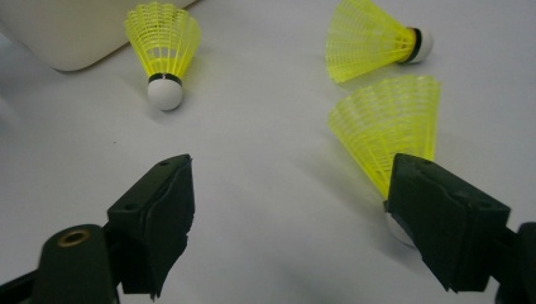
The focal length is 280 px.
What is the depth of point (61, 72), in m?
0.282
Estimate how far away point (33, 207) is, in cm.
18.7
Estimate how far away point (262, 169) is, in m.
0.186
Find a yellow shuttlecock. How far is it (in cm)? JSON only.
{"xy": [161, 27], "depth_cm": 22.1}
